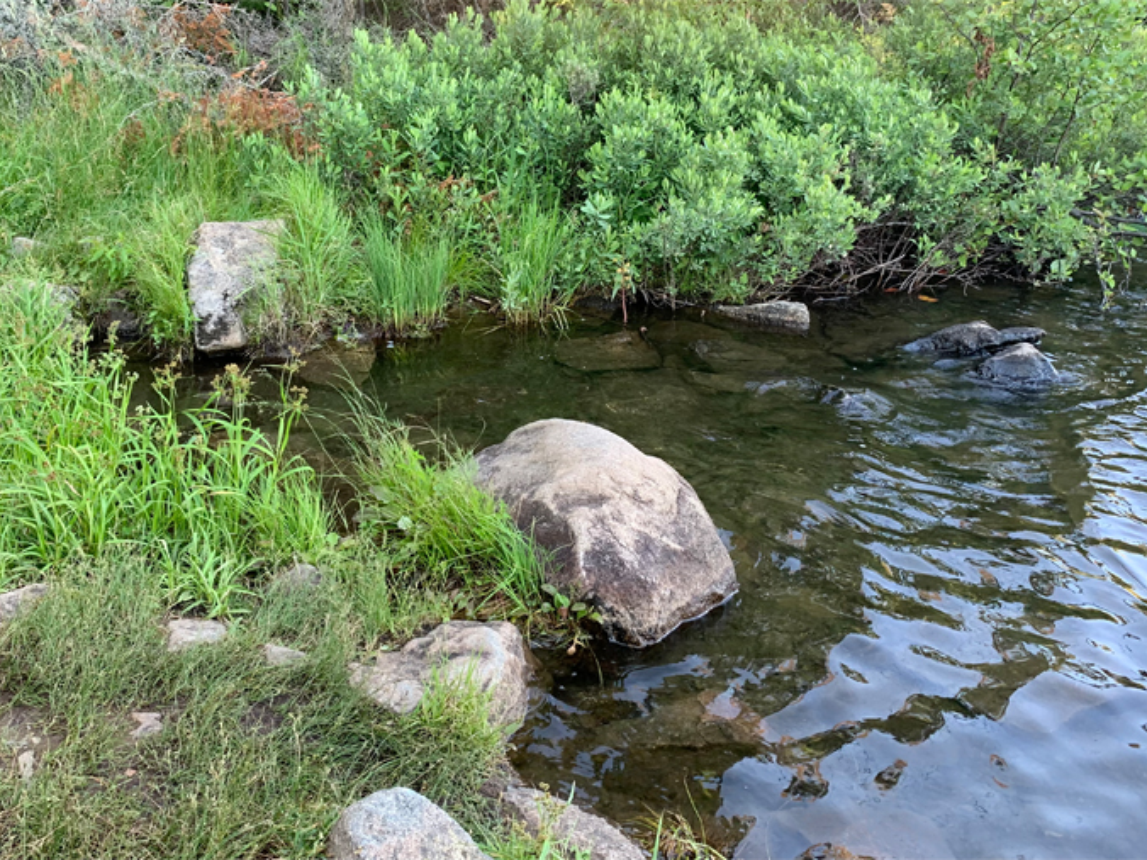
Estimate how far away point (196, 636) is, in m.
3.874
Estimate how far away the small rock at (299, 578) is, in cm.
430.5
